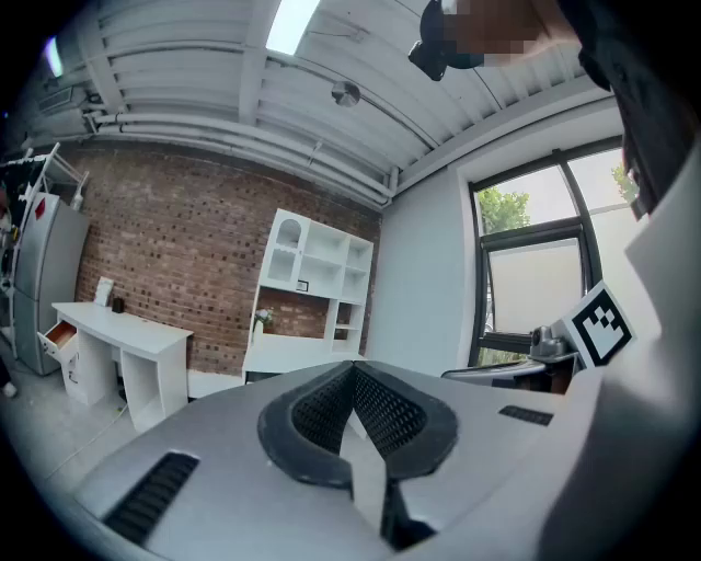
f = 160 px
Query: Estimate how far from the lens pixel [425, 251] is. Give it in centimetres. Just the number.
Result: 153
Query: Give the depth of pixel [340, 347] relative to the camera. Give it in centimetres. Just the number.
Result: 158
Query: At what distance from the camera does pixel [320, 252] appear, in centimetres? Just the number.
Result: 167
